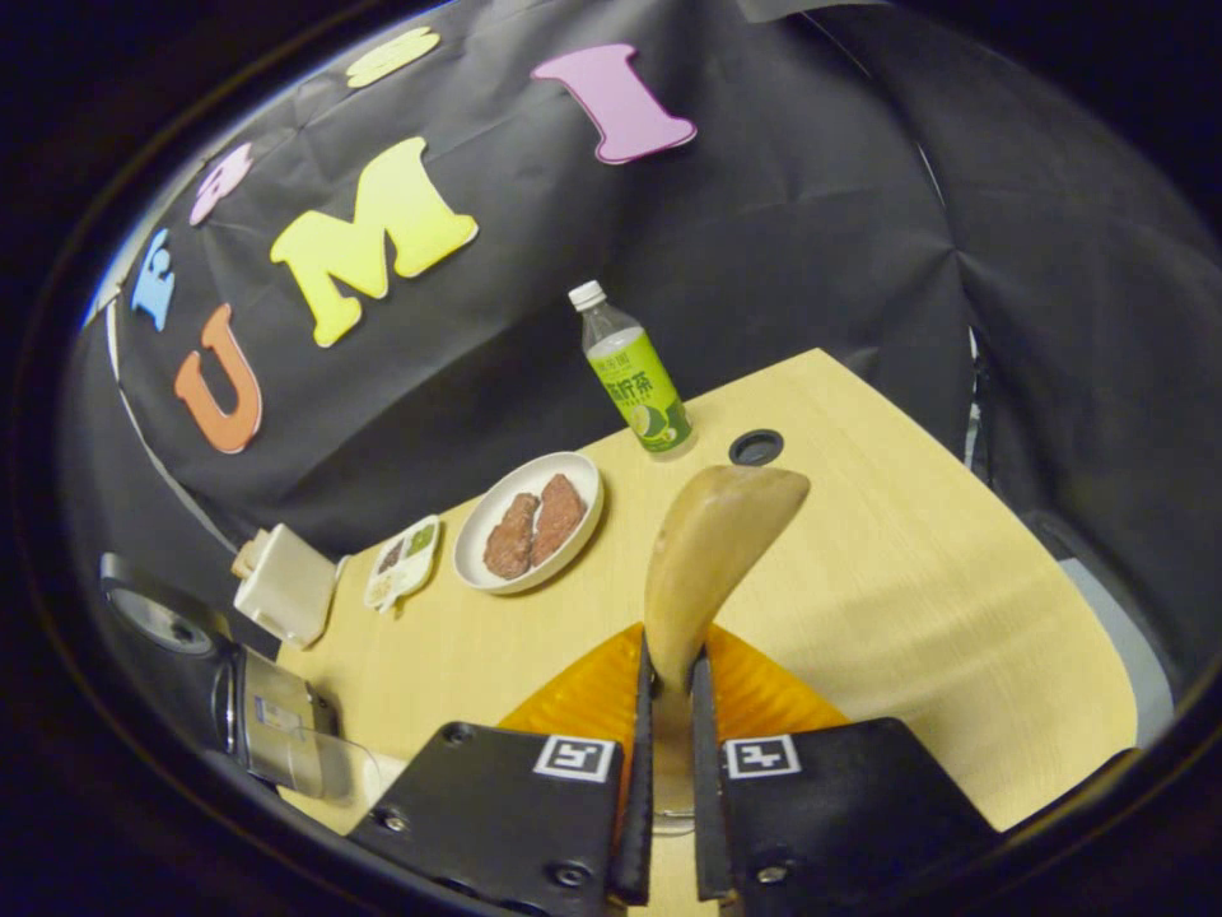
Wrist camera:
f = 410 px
Any idea how wide the green bottle is?
Roughly 6.4cm

What is the Euclidean distance between the green bottle at (632, 373) and the white plate at (528, 522)?
Roughly 21.9cm

Tell me how far it is between the pale wooden table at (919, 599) and the small snack packet at (401, 562).
Roughly 61.5cm

Depth reading at the small snack packet?
Roughly 49.2cm

Now determine: the white plate or the green bottle, which is farther from the camera?
The white plate

